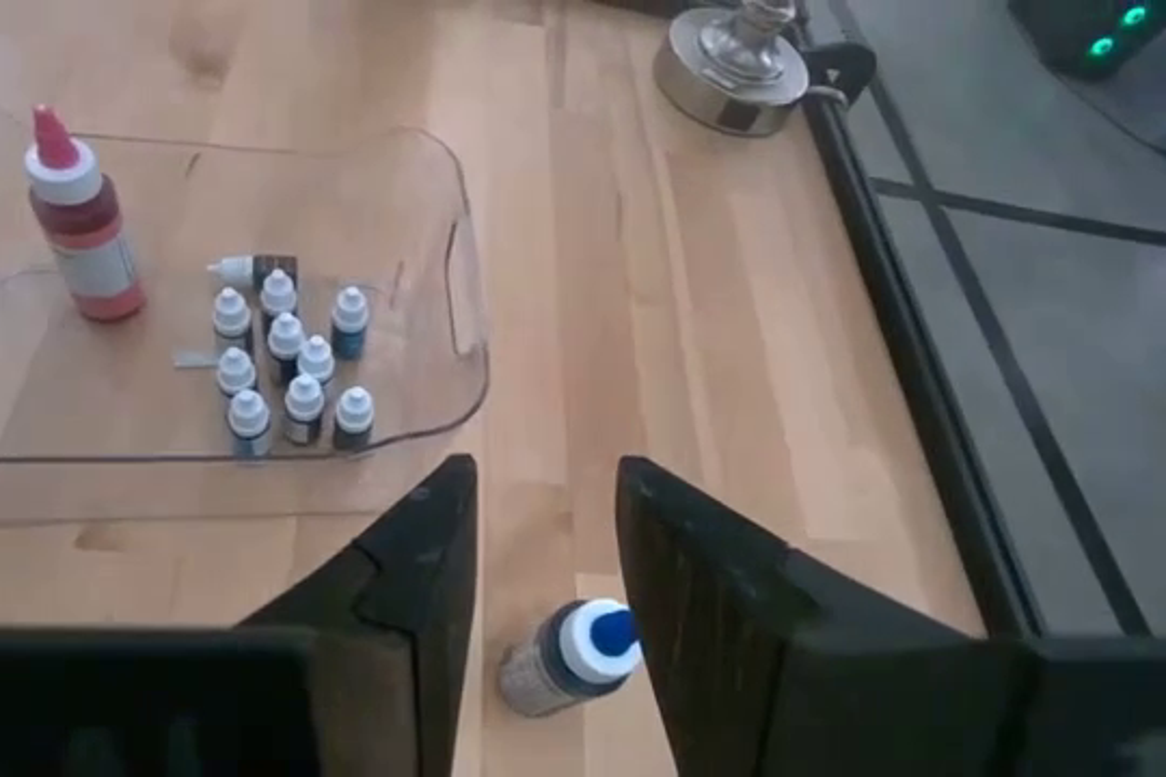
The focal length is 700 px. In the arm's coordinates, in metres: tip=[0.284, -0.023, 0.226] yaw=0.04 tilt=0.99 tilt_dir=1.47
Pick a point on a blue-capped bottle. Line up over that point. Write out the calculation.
Blue-capped bottle: pixel (562, 668)
Where the gripper would land: (393, 744)
Error right in the picture ≈ 0.052 m
Error up in the picture ≈ 0.016 m
Picture right, in the arm's axes = (cos(yaw), sin(yaw)) = (cos(0.04), sin(0.04)) = (0.999, 0.040)
Picture up, in the arm's axes = (-sin(yaw), cos(yaw)) = (-0.040, 0.999)
Move = error right · picture right + error up · picture up = 0.052 · (0.999, 0.040) + 0.016 · (-0.040, 0.999) = (0.051, 0.018) m
Goal = tip + move = (0.284, -0.023) + (0.051, 0.018) = (0.335, -0.005) m
Distance to move = √(0.051² + 0.018²) = 0.054 m
Lined up before moving (within 0.02 m)? 0.054 ≥ 0.02, so no
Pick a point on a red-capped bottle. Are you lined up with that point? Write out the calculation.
Red-capped bottle: pixel (74, 201)
Where the gripper would land: (393, 744)
Error right in the picture ≈ -0.162 m
Error up in the picture ≈ 0.188 m
Picture right, in the arm's axes = (cos(yaw), sin(yaw)) = (cos(0.04), sin(0.04)) = (0.999, 0.040)
Picture up, in the arm's axes = (-sin(yaw), cos(yaw)) = (-0.040, 0.999)
Move = error right · picture right + error up · picture up = -0.162 · (0.999, 0.040) + 0.188 · (-0.040, 0.999) = (-0.169, 0.181) m
Goal = tip + move = (0.284, -0.023) + (-0.169, 0.181) = (0.115, 0.158) m
Distance to move = √((-0.169)² + 0.181²) = 0.248 m
Lined up (within 0.02 m)? 0.248 ≥ 0.02, so no
